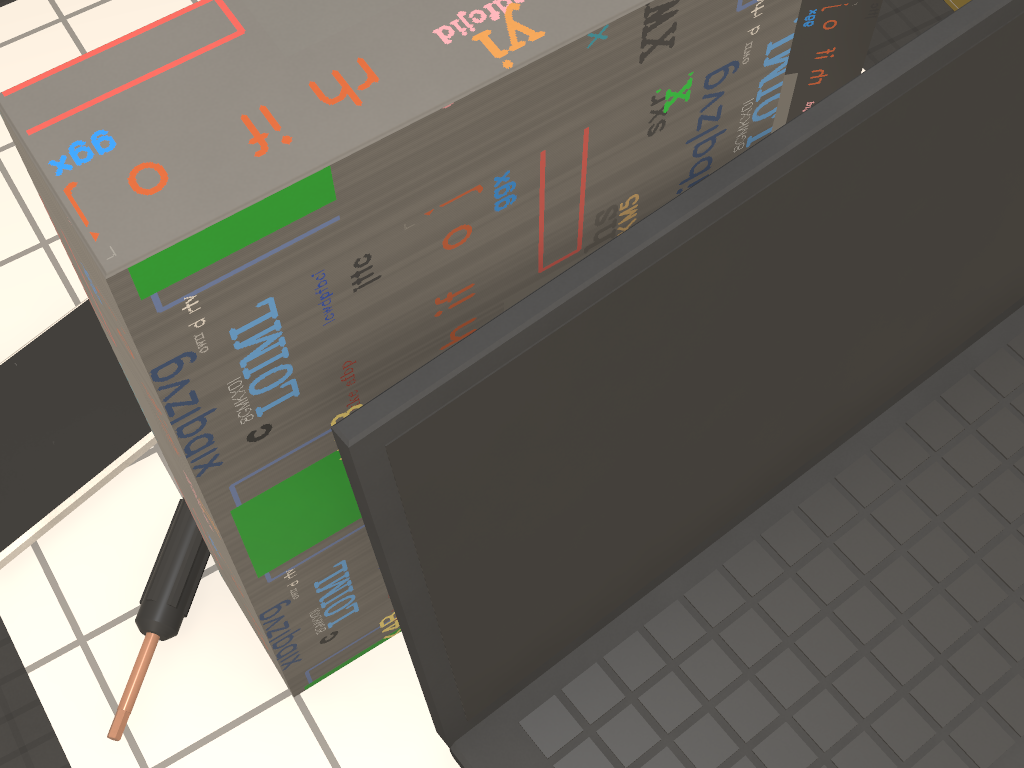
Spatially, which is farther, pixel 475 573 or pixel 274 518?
pixel 475 573

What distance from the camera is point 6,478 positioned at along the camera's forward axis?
55.8 cm

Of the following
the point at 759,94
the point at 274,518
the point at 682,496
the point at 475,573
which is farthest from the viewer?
the point at 682,496

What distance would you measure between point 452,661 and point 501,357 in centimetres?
13.3

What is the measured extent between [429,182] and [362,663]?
0.254 metres

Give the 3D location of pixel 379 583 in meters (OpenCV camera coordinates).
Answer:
(-0.044, 0.067, 0.487)

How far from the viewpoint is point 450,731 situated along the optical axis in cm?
49.5

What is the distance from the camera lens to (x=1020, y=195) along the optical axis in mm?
514

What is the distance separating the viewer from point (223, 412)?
349 mm

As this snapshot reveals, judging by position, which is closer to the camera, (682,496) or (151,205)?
(151,205)

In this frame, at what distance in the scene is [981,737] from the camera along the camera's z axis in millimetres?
502

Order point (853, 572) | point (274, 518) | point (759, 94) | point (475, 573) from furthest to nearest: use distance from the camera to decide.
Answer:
point (853, 572), point (475, 573), point (274, 518), point (759, 94)

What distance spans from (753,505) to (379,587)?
145 millimetres

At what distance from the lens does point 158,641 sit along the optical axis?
1.752ft

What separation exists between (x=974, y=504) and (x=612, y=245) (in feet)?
0.774

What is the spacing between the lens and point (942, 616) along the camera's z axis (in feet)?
1.718

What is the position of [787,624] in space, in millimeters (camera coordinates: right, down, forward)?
(99, 86, 522)

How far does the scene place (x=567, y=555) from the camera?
465 mm

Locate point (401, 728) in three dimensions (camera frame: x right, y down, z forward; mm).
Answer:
(-39, 122, 518)

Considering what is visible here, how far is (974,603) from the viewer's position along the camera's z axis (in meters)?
0.526

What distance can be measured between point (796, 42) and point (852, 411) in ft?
0.491

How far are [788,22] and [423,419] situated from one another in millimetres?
134

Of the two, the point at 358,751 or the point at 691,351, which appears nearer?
the point at 691,351
